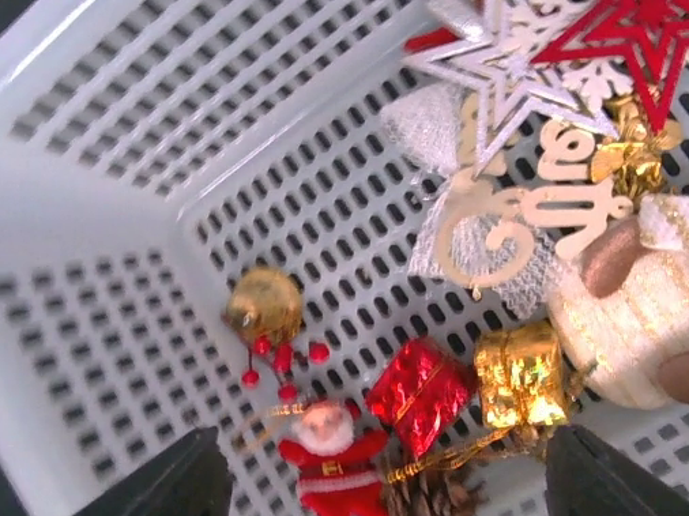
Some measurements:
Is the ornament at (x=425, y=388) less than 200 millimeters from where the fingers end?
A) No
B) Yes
B

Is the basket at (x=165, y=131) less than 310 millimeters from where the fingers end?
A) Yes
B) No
A

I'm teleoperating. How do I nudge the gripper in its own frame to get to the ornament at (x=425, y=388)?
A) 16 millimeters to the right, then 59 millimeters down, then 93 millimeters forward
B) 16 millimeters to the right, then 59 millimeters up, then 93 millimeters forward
A

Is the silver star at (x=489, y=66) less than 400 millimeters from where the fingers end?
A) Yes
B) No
A

